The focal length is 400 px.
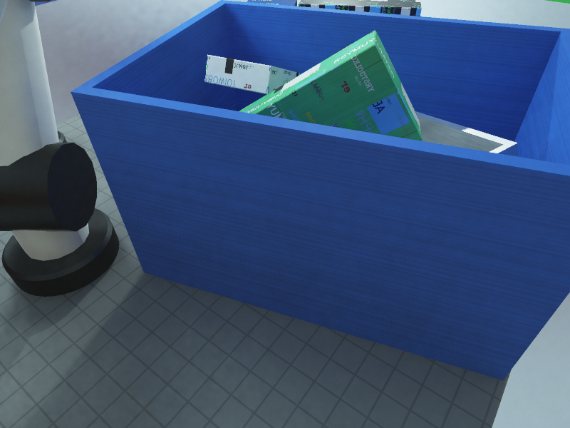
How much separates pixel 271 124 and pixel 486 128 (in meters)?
0.319

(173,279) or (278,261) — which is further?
(173,279)

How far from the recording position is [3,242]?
1.648 ft

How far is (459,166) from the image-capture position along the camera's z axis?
0.239 metres

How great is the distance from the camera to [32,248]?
42.0cm

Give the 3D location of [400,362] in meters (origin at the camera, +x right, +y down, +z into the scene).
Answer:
(0.108, 0.139, 0.375)

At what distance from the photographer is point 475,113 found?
0.462m

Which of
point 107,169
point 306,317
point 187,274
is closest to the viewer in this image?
point 107,169

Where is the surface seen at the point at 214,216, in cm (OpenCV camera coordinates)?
(-6.1, 0.2, 34.9)

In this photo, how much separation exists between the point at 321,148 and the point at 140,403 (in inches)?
10.78

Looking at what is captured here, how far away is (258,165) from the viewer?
0.293 metres

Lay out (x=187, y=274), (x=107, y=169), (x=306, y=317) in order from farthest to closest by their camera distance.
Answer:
(x=187, y=274) → (x=306, y=317) → (x=107, y=169)

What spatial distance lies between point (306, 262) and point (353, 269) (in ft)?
0.135

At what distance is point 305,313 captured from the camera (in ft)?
1.309

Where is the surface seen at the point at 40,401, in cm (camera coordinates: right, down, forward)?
(-21.8, 16.6, 35.6)

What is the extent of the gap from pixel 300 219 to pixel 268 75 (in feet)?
0.494

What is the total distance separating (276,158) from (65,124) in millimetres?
595

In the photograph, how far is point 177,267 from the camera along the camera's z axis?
0.426m

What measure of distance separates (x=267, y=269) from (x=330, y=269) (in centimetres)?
6.3

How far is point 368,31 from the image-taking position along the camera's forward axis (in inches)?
17.49

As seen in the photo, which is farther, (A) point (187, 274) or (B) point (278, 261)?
(A) point (187, 274)

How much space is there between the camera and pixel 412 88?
0.468 metres
